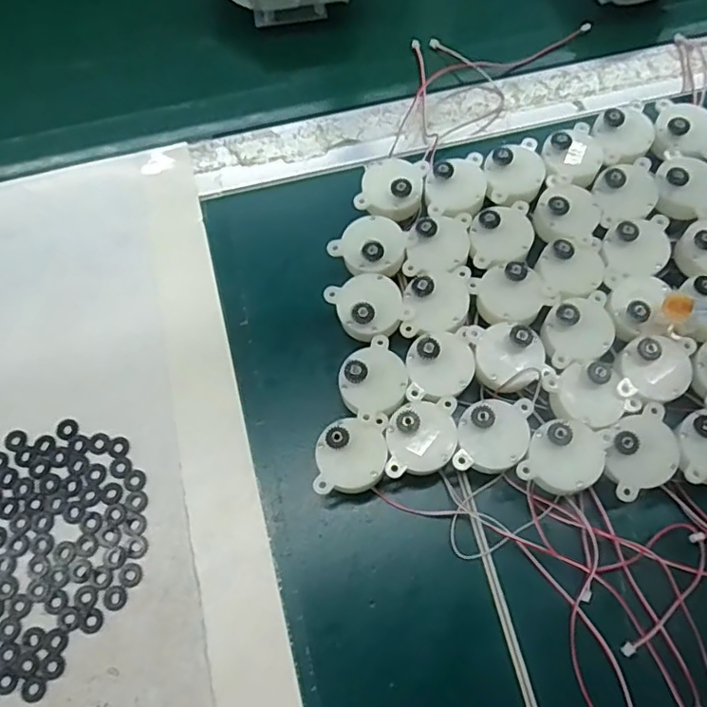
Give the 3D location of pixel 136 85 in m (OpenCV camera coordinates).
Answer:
(-0.396, -0.485, 1.097)

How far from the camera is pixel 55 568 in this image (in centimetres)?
26.6

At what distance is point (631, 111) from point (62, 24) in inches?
43.04

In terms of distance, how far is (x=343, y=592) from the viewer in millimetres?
260

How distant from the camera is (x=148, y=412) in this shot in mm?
294

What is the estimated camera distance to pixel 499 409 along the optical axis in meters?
0.262

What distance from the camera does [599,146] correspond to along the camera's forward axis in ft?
1.020

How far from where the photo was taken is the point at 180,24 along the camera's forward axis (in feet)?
3.176

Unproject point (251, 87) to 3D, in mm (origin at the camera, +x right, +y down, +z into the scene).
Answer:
(-175, -458, 1035)

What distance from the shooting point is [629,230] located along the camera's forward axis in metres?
0.285

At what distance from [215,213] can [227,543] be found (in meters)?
0.184

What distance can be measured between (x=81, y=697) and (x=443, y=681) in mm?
158

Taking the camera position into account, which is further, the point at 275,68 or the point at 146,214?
the point at 275,68

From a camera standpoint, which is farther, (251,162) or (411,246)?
(251,162)

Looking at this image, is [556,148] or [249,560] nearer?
[249,560]

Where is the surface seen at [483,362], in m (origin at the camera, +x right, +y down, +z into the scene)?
(0.061, 0.005, 0.270)

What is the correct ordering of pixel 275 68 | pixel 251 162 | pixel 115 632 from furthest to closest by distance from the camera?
pixel 275 68 → pixel 251 162 → pixel 115 632

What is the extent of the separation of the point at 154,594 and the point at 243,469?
0.224 feet

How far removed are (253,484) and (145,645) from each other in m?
0.084

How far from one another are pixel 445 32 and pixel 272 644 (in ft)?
2.755

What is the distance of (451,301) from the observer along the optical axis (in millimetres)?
282

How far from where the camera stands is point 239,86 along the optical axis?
3.388 ft

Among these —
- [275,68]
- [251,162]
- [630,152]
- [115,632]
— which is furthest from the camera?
[275,68]
